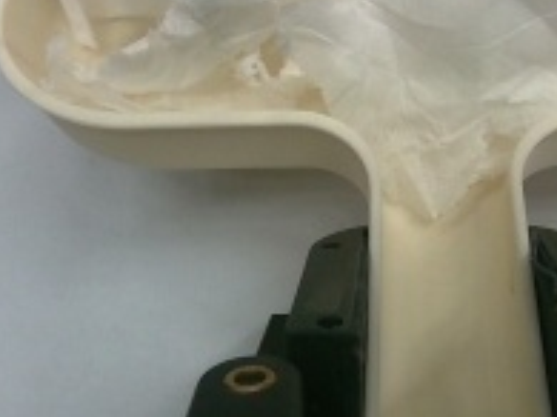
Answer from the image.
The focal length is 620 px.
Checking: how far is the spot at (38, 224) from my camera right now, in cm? About 18.0 cm
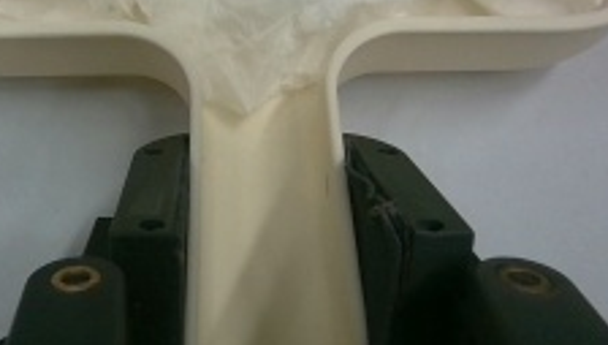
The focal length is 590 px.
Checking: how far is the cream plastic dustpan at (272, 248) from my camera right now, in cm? About 9.6 cm
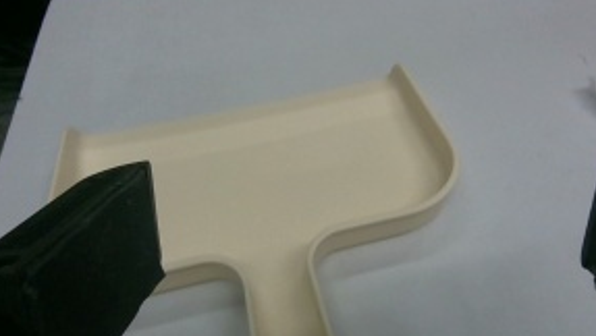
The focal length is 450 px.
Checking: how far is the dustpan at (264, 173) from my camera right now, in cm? About 22.1 cm
